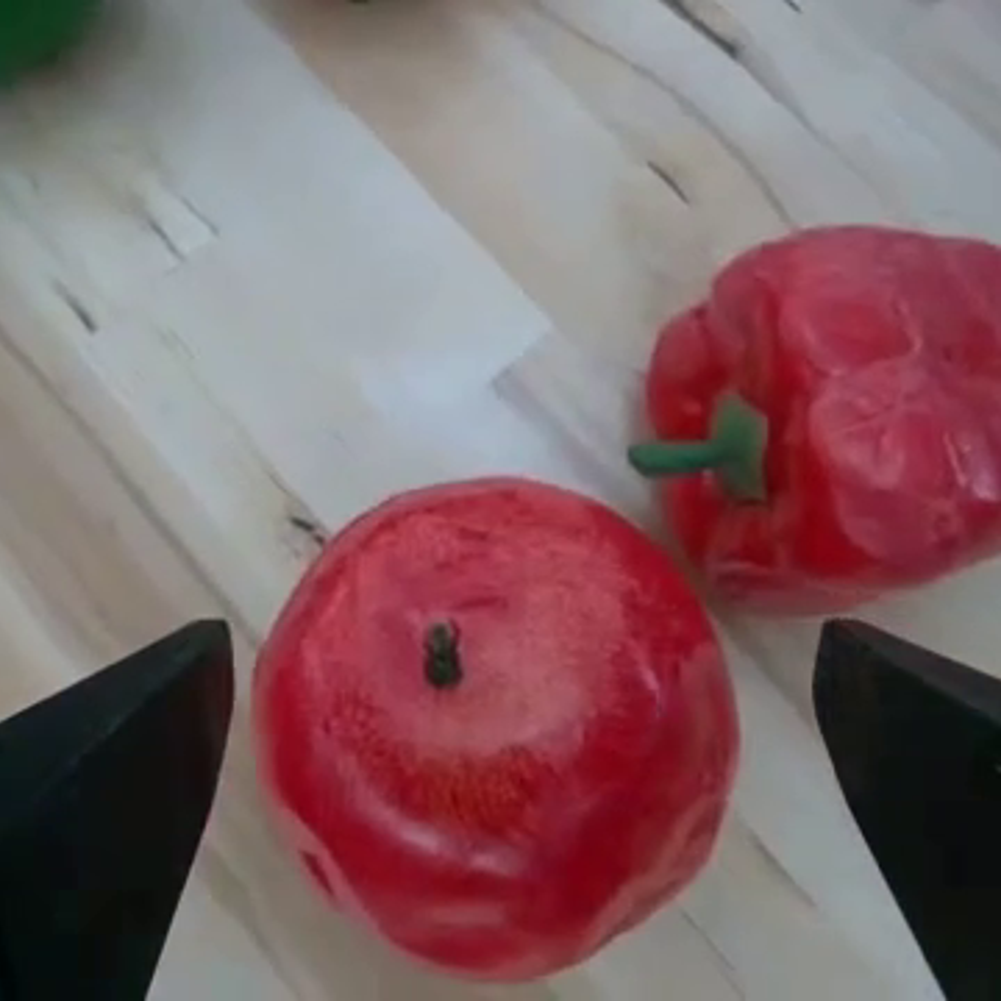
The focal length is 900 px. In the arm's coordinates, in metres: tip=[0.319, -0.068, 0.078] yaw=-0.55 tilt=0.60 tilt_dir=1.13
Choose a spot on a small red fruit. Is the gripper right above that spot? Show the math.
Small red fruit: pixel (499, 707)
Spot straight below the gripper: (526, 662)
Gap right in the image ≈ -0.004 m
Gap up in the image ≈ -0.006 m
Image right, in the arm's axes = (cos(yaw), sin(yaw)) = (cos(-0.55), sin(-0.55)) = (0.853, -0.523)
Image up, in the arm's axes = (-sin(yaw), cos(yaw)) = (0.523, 0.853)
Move = gap right × image right + gap up × image up = -0.004 × (0.853, -0.523) + (-0.006) × (0.523, 0.853) = (-0.007, -0.003) m
New position = tip + move = (0.319, -0.068) + (-0.007, -0.003) = (0.312, -0.071) m
Length of the move = √((-0.007)² + (-0.003)²) = 0.008 m
Lined up (within 0.02 m)? 0.008 < 0.02, so yes
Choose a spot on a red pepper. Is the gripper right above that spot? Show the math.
Red pepper: pixel (893, 418)
Spot straight below the gripper: (526, 662)
Gap right in the image ≈ 0.056 m
Gap up in the image ≈ 0.038 m
Image right, in the arm's axes = (cos(yaw), sin(yaw)) = (cos(-0.55), sin(-0.55)) = (0.853, -0.523)
Image up, in the arm's axes = (-sin(yaw), cos(yaw)) = (0.523, 0.853)
Move = gap right × image right + gap up × image up = 0.056 × (0.853, -0.523) + 0.038 × (0.523, 0.853) = (0.068, 0.003) m
New position = tip + move = (0.319, -0.068) + (0.068, 0.003) = (0.387, -0.065) m
Length of the move = √(0.068² + 0.003²) = 0.068 m
Lined up (within 0.02 m)? 0.068 ≥ 0.02, so no
